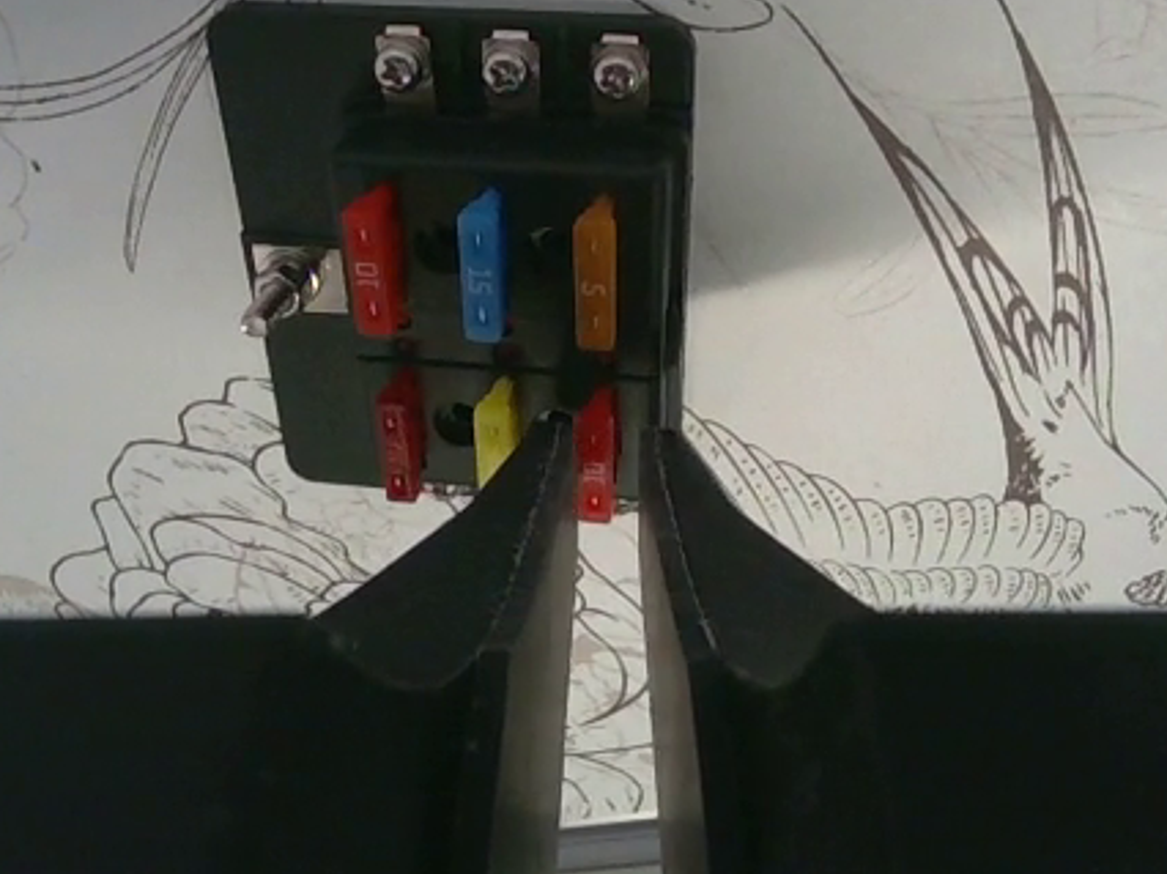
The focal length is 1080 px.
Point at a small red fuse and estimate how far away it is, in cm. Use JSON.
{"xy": [401, 401], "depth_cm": 15.6}
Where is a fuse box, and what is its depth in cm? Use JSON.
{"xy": [461, 182], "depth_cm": 14.1}
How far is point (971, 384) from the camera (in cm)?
17.2
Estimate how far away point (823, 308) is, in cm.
16.9
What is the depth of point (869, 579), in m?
0.196
